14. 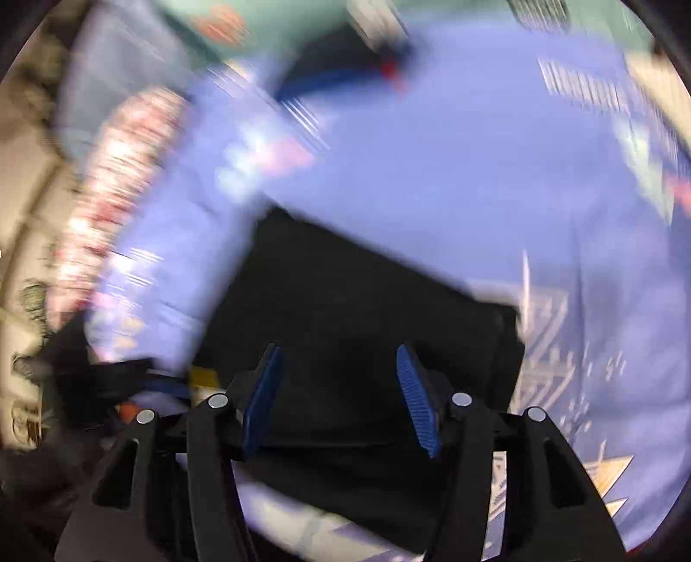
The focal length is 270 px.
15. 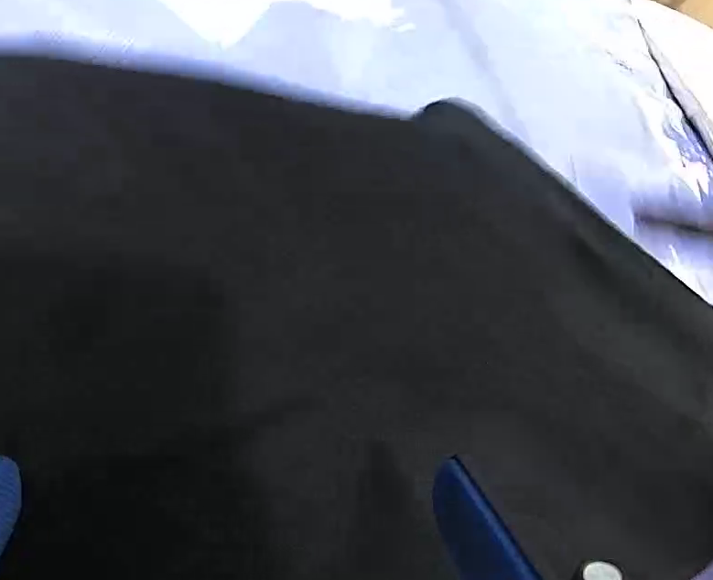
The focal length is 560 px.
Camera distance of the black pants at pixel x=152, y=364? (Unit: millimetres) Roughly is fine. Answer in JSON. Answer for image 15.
{"result_mm": 130}

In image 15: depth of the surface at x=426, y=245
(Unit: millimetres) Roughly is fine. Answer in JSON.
{"result_mm": 207}

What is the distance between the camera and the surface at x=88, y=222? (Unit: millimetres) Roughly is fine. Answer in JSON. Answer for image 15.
{"result_mm": 131}

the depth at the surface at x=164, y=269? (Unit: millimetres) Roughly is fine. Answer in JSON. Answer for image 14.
{"result_mm": 376}

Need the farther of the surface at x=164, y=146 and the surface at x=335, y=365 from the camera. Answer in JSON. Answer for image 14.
{"result": "surface at x=164, y=146"}

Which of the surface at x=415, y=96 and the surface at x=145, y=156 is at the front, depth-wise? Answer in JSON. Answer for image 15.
{"result": "surface at x=145, y=156"}

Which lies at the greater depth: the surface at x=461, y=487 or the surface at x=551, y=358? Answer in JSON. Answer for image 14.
{"result": "surface at x=551, y=358"}

